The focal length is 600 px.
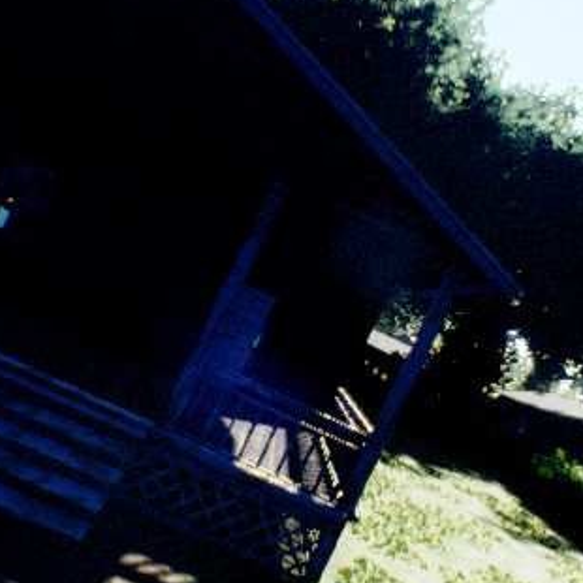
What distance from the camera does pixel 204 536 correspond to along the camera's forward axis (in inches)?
296

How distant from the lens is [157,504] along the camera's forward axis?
7.95 m

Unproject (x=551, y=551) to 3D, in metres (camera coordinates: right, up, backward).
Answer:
(7.56, -7.53, -16.74)

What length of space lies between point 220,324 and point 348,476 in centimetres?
283

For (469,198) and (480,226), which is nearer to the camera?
(469,198)

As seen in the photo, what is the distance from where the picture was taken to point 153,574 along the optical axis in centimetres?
619

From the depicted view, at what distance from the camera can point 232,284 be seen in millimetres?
7536

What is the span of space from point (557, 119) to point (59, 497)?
4152 cm

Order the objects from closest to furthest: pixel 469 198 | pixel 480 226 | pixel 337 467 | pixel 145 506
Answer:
pixel 145 506 → pixel 337 467 → pixel 469 198 → pixel 480 226

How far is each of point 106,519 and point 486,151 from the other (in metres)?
37.1

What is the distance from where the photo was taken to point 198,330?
41.0 ft

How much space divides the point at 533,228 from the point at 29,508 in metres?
38.1

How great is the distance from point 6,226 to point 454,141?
29.8 metres

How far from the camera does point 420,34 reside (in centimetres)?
4152

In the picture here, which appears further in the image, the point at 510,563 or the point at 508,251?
the point at 508,251

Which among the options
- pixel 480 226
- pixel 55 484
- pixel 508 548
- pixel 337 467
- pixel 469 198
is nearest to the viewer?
pixel 55 484

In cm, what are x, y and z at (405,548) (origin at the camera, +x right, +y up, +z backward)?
(208, -464, -1059)

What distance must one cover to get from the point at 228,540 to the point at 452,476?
55.0ft

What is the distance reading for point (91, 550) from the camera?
6.15 meters

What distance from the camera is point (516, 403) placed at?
52396 millimetres

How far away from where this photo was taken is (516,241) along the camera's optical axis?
128 feet

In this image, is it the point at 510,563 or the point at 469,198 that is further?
the point at 469,198

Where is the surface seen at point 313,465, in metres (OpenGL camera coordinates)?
(0.37, -2.79, -9.54)
